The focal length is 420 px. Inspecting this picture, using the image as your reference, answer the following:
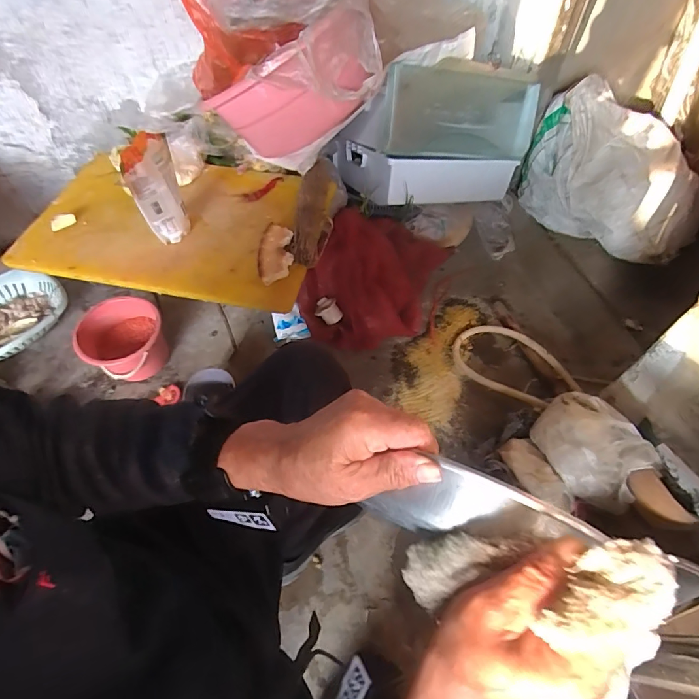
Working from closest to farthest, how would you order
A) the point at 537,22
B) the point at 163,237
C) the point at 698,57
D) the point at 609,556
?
1. the point at 609,556
2. the point at 163,237
3. the point at 537,22
4. the point at 698,57

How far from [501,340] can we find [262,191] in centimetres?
68.8

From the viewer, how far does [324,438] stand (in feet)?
0.898

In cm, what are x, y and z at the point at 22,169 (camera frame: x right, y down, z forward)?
(-77.4, -42.5, 101.2)

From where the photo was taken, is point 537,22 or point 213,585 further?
point 537,22

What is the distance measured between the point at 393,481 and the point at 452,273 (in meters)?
1.019

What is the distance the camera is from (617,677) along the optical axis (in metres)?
0.272

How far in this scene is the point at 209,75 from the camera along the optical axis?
0.854 metres

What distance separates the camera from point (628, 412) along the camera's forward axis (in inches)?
33.92

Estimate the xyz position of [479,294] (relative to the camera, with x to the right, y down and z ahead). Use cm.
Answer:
(36.7, -15.3, 118.4)

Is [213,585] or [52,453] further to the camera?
[213,585]

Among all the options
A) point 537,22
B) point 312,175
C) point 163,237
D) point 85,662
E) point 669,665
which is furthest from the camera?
point 537,22

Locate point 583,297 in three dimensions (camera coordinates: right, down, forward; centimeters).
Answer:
(64.8, -14.3, 115.8)

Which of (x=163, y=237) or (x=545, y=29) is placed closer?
(x=163, y=237)

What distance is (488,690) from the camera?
203 mm

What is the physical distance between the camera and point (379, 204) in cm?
100.4

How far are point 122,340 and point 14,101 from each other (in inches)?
21.43

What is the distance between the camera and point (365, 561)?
824 millimetres

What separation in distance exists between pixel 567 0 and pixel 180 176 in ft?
3.178

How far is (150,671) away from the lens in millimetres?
258

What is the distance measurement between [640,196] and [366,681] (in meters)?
1.308

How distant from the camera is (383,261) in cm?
96.9

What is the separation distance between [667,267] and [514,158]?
562mm
